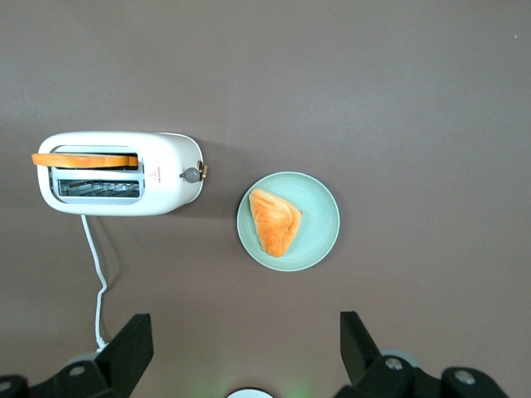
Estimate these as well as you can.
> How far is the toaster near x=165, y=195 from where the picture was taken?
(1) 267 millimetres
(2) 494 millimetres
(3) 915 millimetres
2
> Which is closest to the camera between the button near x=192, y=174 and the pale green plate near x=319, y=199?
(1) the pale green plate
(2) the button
2
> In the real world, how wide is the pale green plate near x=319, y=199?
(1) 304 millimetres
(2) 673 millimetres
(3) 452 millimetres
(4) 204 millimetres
4
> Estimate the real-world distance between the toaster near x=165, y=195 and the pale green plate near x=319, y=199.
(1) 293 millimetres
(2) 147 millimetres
1
